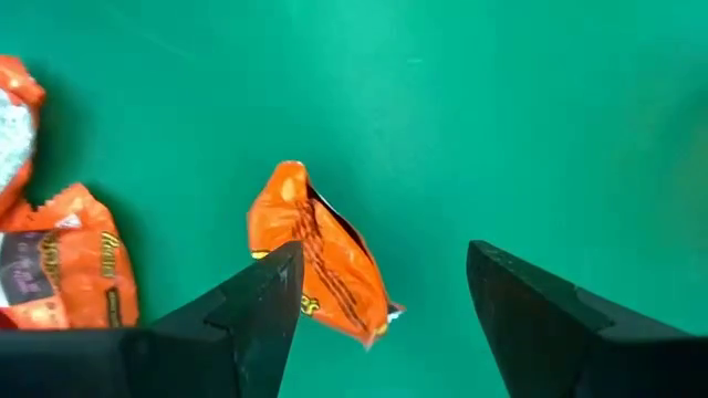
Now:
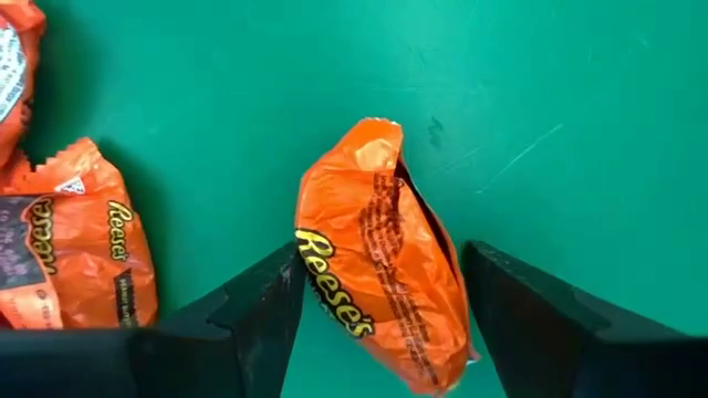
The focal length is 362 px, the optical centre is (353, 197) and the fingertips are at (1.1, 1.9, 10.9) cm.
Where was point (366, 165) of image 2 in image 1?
[288, 196]
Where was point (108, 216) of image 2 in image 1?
[100, 243]
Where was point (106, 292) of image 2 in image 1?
[100, 302]
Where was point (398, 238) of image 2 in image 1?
[321, 240]
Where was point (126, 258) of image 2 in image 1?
[114, 275]
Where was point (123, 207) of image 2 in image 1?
[112, 236]
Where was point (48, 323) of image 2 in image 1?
[55, 327]
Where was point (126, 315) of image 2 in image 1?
[115, 320]
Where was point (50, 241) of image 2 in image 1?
[57, 265]
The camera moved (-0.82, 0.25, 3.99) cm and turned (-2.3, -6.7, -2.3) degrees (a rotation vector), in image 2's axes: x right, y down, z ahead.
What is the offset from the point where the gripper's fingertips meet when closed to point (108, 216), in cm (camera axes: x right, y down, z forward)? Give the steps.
Same point in image 1: (100, 243)
Lens distortion: small
Without the rotation = (100, 243) rotated by (2.3, 6.7, 2.3) degrees = (158, 217)
Disparity in x = 158 - 108 = 50 px
Pixels from centre = 158 - 353 = -195 px
Depth = (focal length * move right - pixels from centre * move ahead) / disparity = (362 * (-0.82) - (-195) * 3.99) / 50 = (-296.84 - (-778.05)) / 50 = 481.21 / 50 = 9.6 cm
Right of the camera = (x - centre x) * depth / focal length = (108 - 353) * 9.6 / 362 = -6.5 cm
Down from the camera = (y - centre y) * depth / focal length = (216 - 197) * 9.6 / 362 = 0.5 cm
From the fingertips = (right, down, depth) - fingertips = (-6.5, 0.5, 9.6) - (1.1, 1.9, 10.9) = (-7.6, -1.4, -1.3) cm
Is that point where the fingertips would close? no
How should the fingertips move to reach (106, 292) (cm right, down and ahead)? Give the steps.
Same point in image 1: (100, 302)
Lens distortion: small
Without the rotation = (100, 302) rotated by (2.3, 6.7, 2.3) degrees = (157, 271)
Disparity in x = 157 - 106 = 51 px
Pixels from centre = 157 - 353 = -196 px
Depth = (focal length * move right - pixels from centre * move ahead) / disparity = (362 * (-0.82) - (-196) * 3.99) / 51 = (-296.84 - (-782.04)) / 51 = 485.2 / 51 = 9.5 cm
Right of the camera = (x - centre x) * depth / focal length = (106 - 353) * 9.5 / 362 = -6.5 cm
Down from the camera = (y - centre y) * depth / focal length = (292 - 197) * 9.5 / 362 = 2.5 cm
From the fingertips = (right, down, depth) - fingertips = (-6.5, 2.5, 9.5) - (1.1, 1.9, 10.9) = (-7.6, 0.6, -1.4) cm
Is that point where the fingertips would close? no
